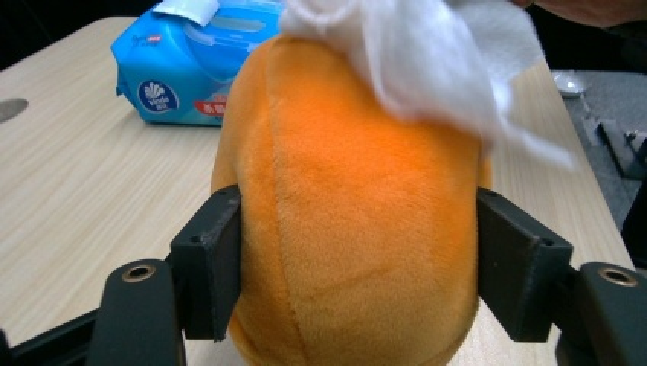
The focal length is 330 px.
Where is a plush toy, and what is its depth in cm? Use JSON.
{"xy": [357, 180], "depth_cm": 7.7}
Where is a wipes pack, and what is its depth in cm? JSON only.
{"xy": [180, 57], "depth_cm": 24.4}
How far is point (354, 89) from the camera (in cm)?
8.4
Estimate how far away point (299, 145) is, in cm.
8.0
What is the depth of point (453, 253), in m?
0.08
